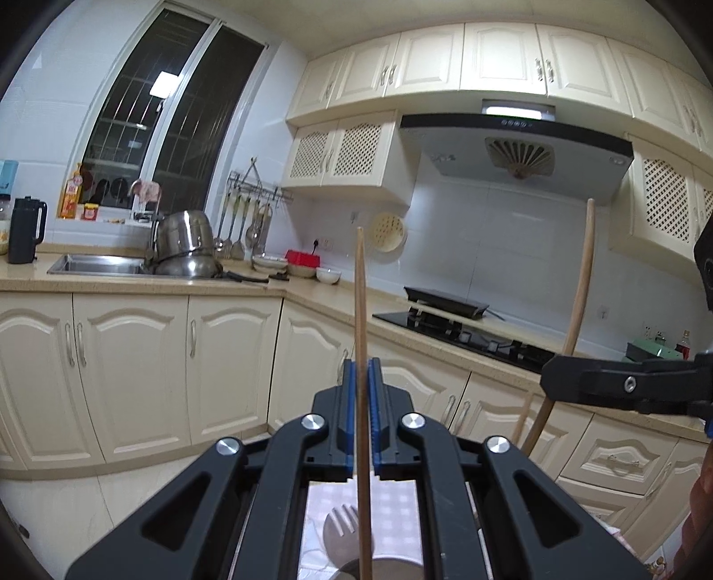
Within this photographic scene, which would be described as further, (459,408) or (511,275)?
(511,275)

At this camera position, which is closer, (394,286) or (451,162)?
(451,162)

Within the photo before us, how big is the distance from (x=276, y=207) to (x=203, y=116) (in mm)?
770

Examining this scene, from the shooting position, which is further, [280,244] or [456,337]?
[280,244]

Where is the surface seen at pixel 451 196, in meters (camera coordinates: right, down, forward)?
(0.474, -0.526, 1.294)

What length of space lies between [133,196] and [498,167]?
175.5cm

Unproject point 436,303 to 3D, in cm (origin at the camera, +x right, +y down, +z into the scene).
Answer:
(26.4, 1.7, 91.4)

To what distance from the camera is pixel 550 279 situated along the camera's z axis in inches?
40.45

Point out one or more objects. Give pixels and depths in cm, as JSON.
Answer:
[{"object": "light chopstick", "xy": [360, 290], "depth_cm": 14.7}, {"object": "fork", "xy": [341, 527], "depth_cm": 11.4}]

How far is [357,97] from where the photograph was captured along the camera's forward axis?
111.6 cm

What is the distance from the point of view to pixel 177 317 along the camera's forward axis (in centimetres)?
77.7

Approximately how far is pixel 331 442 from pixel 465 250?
52.46 inches

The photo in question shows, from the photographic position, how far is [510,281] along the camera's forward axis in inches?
44.86

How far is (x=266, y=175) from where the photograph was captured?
149.1cm

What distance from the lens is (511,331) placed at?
84.7 cm

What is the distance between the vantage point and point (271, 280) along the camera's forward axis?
1262 mm

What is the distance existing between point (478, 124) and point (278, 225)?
1.330 meters

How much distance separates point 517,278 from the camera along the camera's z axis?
112.1 centimetres
